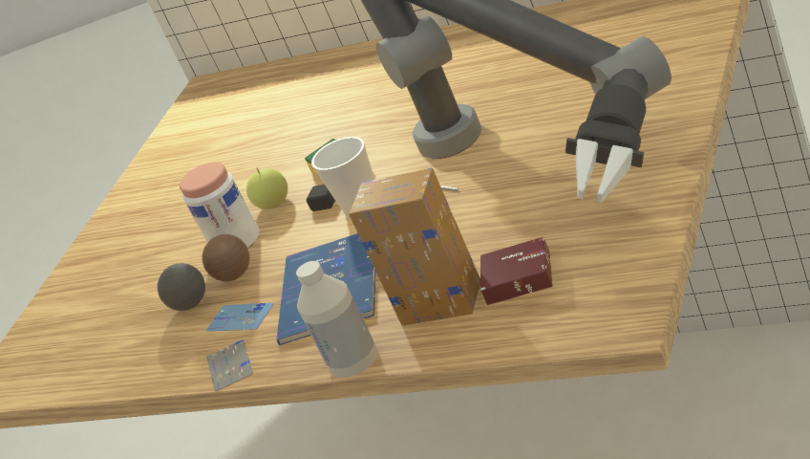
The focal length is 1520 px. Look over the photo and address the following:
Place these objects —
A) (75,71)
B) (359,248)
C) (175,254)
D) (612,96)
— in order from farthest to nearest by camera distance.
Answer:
(75,71) > (175,254) > (359,248) > (612,96)

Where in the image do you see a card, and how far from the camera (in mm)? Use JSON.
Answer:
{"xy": [229, 365], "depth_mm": 1975}

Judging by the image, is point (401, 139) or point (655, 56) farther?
point (401, 139)

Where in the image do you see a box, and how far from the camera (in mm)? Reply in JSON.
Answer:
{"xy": [415, 247], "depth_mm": 1825}

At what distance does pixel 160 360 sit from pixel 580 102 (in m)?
0.70

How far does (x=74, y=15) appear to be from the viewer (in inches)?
215.03

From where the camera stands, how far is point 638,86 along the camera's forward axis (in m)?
1.97

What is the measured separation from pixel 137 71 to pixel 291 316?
3.09 m

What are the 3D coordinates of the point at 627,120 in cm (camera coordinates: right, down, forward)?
(27.8, -13.7, 190.3)

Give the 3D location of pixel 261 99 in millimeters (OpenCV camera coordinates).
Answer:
(-247, -222, 2612)

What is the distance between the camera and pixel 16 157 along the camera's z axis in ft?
15.49

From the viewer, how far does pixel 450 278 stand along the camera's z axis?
1.84 m

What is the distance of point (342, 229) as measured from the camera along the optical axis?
2152 millimetres

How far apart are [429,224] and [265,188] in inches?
19.86

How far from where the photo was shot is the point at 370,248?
1840 millimetres

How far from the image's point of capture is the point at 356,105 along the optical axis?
8.063 ft

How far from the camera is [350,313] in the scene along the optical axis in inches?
71.85

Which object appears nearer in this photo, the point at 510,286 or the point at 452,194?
the point at 510,286

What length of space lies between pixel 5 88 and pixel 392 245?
146.54 inches
